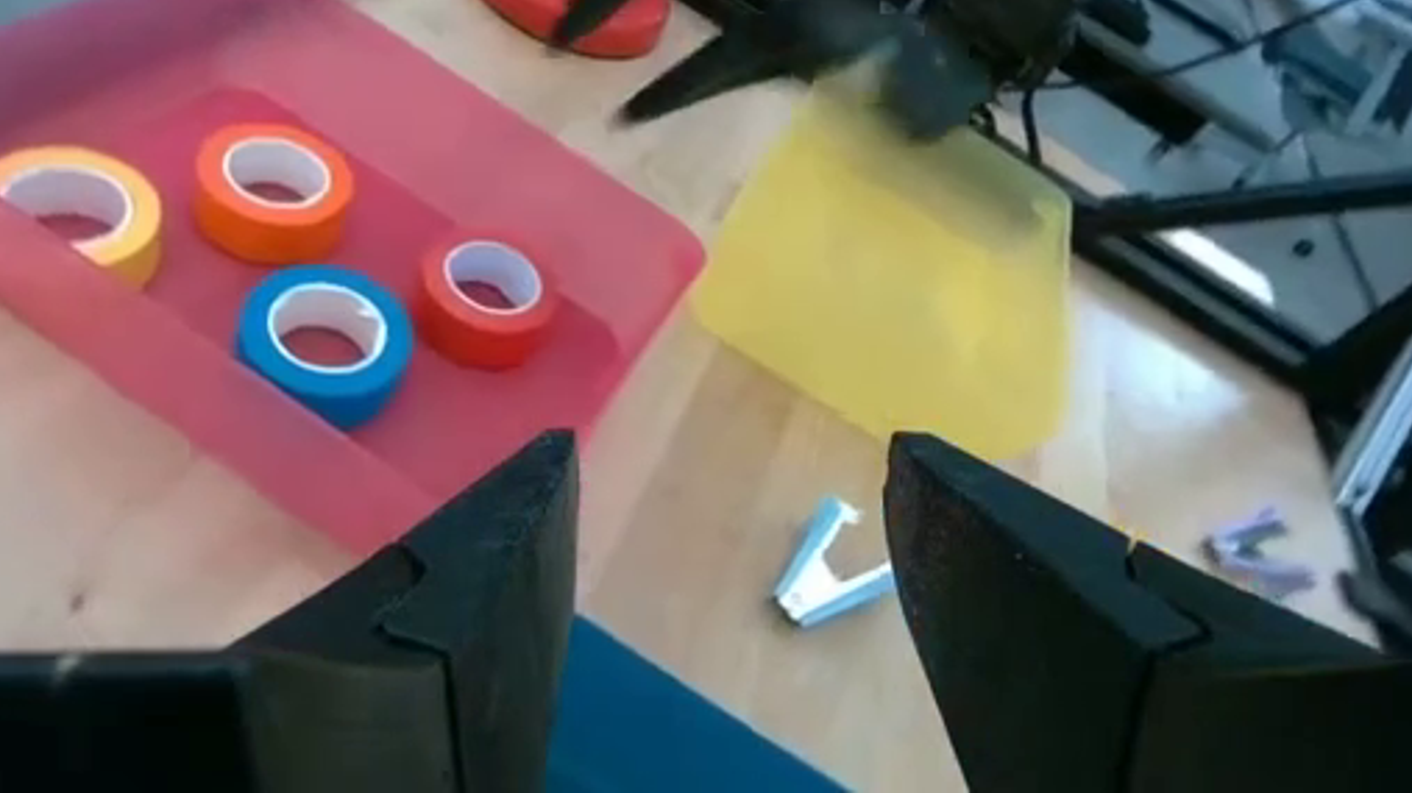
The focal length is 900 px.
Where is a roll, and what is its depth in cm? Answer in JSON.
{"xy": [51, 179], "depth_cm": 33.2}
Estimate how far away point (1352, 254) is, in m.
3.444
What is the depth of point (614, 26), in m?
0.597
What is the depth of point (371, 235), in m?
0.414
